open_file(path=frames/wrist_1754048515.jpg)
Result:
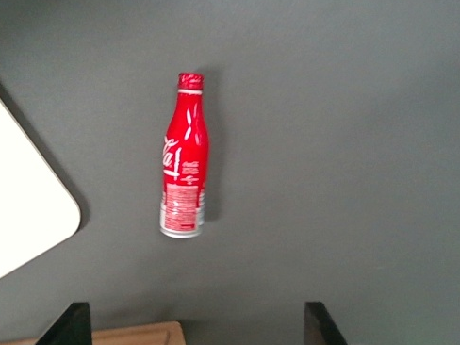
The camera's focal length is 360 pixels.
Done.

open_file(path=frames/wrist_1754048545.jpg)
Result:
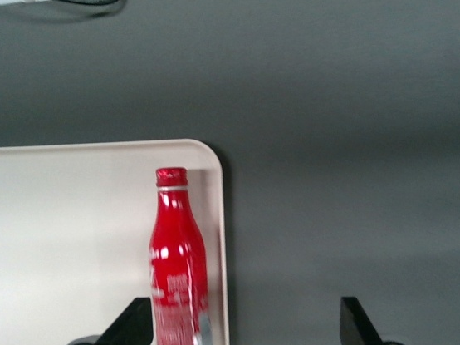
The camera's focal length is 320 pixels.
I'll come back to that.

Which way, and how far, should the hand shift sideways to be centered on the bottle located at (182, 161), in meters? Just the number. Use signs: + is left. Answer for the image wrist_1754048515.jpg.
+0.029
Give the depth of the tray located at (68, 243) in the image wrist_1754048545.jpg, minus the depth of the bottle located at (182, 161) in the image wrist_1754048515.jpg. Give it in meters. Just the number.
-0.060
